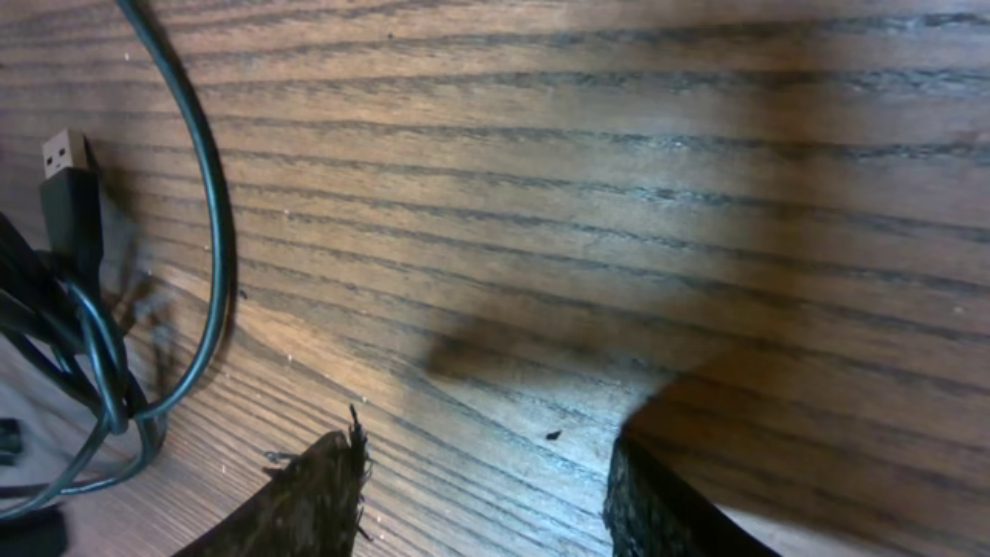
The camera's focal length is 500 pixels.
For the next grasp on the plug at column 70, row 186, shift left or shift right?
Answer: Left.
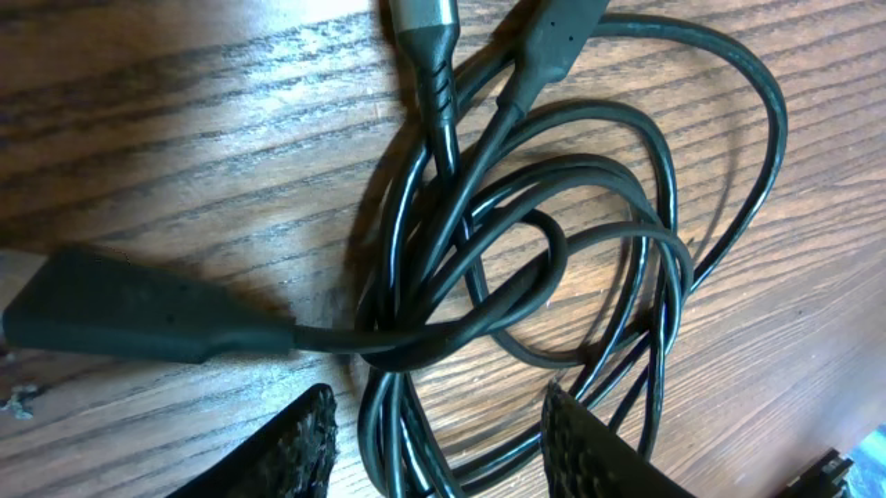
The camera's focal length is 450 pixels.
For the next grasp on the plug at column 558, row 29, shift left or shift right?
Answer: Right.
